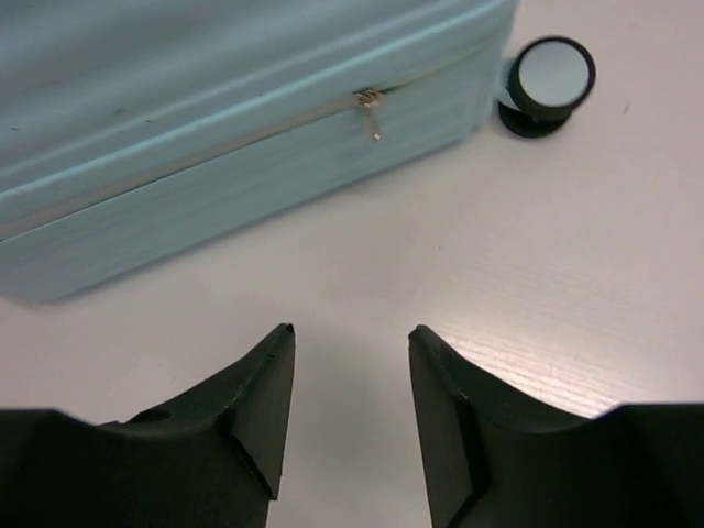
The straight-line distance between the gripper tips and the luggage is 142 millimetres.
